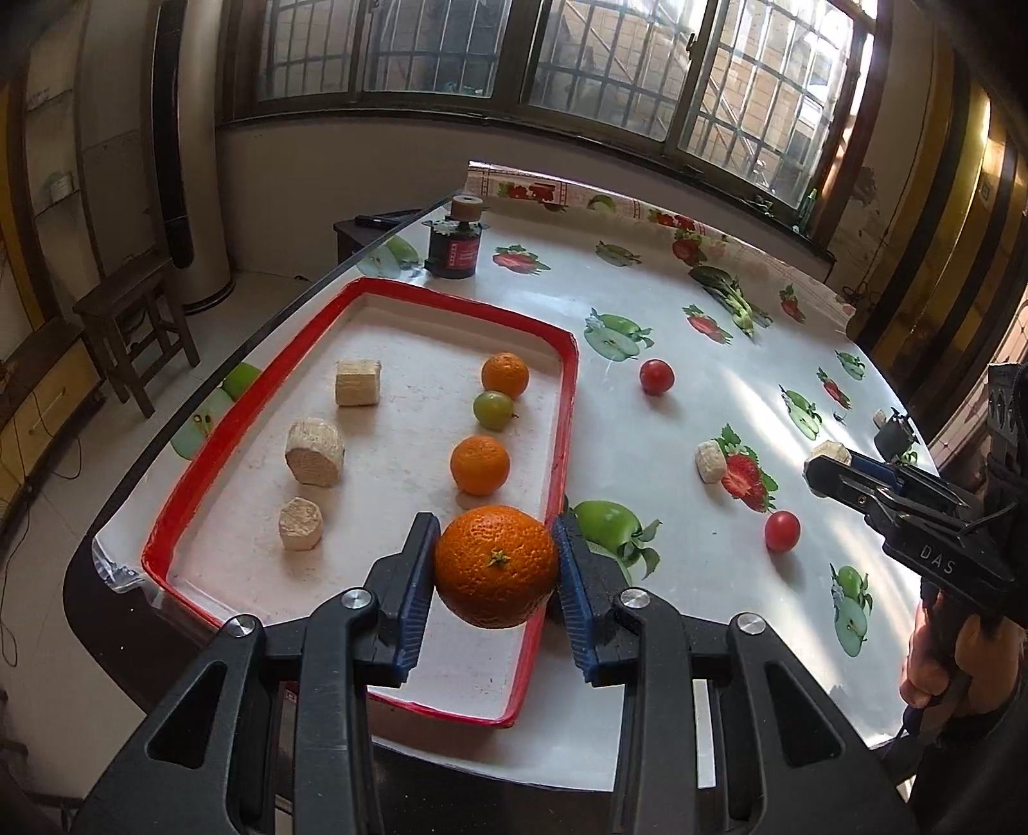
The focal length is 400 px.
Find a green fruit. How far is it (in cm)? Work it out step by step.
Pixel: (493, 408)
Opposite edges: (477, 397), (508, 423)
Size in pixels = √((508 − 477)² + (423 − 397)²) = 40 px
Real size ≈ 2.7 cm
Depth = focal length × real size / size in pixels = 400 × 2.7 / 40 = 27.0 cm
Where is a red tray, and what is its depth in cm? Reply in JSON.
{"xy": [360, 285], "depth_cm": 33.3}
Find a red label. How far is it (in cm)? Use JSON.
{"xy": [453, 246], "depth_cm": 39.9}
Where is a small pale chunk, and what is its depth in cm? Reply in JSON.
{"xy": [708, 460], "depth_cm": 27.6}
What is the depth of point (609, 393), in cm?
33.7
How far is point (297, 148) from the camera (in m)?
1.261
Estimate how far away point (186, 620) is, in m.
0.132
